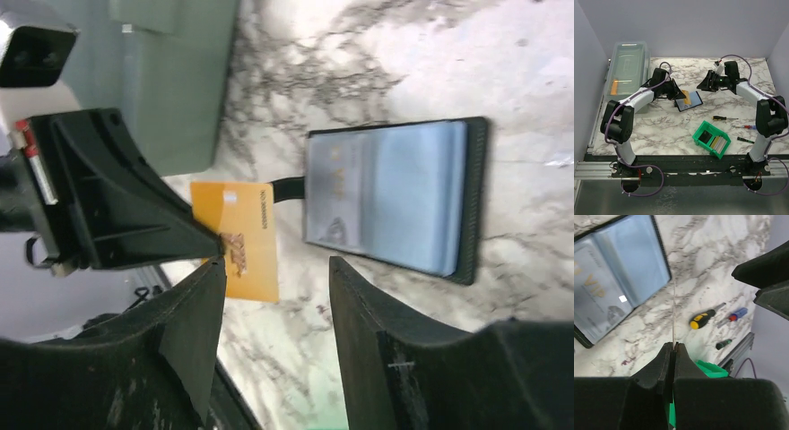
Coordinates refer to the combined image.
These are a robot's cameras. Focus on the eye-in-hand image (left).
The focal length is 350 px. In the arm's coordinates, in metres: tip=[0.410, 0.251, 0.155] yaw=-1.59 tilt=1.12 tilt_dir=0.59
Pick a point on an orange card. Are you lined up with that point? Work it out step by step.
Orange card: at (239, 237)
Spot straight below the gripper: (428, 240)
Gap right in the image ≈ -0.077 m
Gap up in the image ≈ 0.005 m
Image right, in the arm's axes = (cos(yaw), sin(yaw)) = (cos(-1.59), sin(-1.59)) = (-0.019, -1.000)
Image up, in the arm's axes = (-sin(yaw), cos(yaw)) = (1.000, -0.019)
Move = gap right × image right + gap up × image up = -0.077 × (-0.019, -1.000) + 0.005 × (1.000, -0.019) = (0.006, 0.077) m
Target = tip + move = (0.410, 0.251) + (0.006, 0.077) = (0.416, 0.328) m
Distance to move = √(0.006² + 0.077²) = 0.077 m
Lined up (within 0.02 m)? 0.077 ≥ 0.02, so no
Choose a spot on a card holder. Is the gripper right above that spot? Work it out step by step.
Card holder: at (394, 198)
Spot straight below the gripper: (428, 240)
Gap right in the image ≈ -0.025 m
Gap up in the image ≈ 0.029 m
Image right, in the arm's axes = (cos(yaw), sin(yaw)) = (cos(-1.59), sin(-1.59)) = (-0.019, -1.000)
Image up, in the arm's axes = (-sin(yaw), cos(yaw)) = (1.000, -0.019)
Move = gap right × image right + gap up × image up = -0.025 × (-0.019, -1.000) + 0.029 × (1.000, -0.019) = (0.029, 0.024) m
Target = tip + move = (0.410, 0.251) + (0.029, 0.024) = (0.439, 0.275) m
Distance to move = √(0.029² + 0.024²) = 0.038 m
Lined up (within 0.02 m)? 0.038 ≥ 0.02, so no
